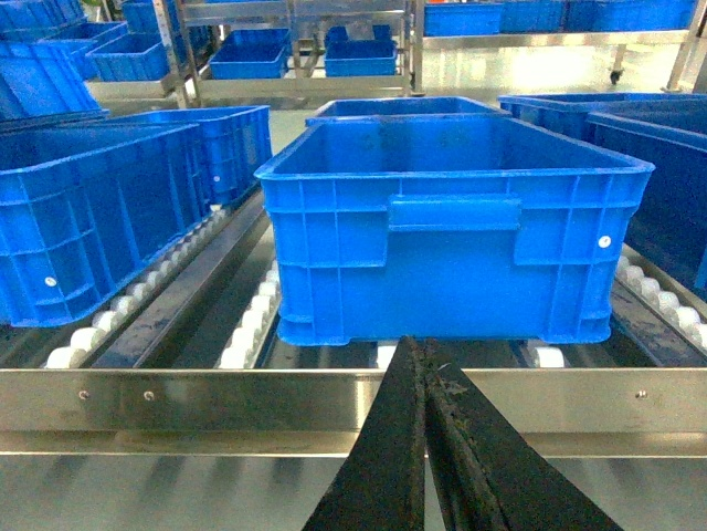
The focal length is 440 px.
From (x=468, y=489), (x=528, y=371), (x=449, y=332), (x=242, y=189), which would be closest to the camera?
(x=468, y=489)

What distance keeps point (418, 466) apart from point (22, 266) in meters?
0.50

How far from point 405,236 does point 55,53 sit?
3.728 feet

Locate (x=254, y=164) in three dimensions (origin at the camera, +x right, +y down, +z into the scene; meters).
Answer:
(-0.252, -0.256, 1.038)

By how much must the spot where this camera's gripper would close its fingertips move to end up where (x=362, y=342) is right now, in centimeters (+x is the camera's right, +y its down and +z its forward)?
(-0.8, 4.8, 35.2)

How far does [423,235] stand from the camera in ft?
1.19

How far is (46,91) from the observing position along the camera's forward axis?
102.1 cm

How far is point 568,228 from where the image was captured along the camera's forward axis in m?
0.36

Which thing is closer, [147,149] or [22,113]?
[147,149]

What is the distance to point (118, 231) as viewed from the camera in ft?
1.76

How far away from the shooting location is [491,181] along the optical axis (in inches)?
13.54

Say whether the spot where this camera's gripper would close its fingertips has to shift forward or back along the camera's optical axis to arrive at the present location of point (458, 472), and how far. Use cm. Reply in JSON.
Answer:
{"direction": "back", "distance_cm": 3.7}

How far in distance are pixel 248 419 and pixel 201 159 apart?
0.58 metres

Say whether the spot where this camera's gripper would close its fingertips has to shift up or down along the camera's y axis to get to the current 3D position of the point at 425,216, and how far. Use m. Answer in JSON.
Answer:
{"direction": "up", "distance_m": 0.067}

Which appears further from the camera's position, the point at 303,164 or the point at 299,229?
the point at 303,164

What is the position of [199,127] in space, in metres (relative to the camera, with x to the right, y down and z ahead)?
(-0.288, -0.258, 0.781)

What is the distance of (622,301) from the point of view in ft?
1.45

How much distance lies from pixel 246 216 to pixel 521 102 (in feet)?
2.07

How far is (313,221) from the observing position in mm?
364

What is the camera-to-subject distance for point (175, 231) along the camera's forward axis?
69.6 centimetres

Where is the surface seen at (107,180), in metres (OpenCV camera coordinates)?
(-0.294, -0.107, 0.510)

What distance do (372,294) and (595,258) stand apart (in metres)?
0.19

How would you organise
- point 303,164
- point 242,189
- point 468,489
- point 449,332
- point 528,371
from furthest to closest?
1. point 242,189
2. point 303,164
3. point 449,332
4. point 528,371
5. point 468,489

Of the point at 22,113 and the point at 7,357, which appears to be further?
the point at 22,113

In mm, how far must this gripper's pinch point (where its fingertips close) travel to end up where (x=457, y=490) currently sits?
40

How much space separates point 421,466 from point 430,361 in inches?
1.04

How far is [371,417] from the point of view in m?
0.07
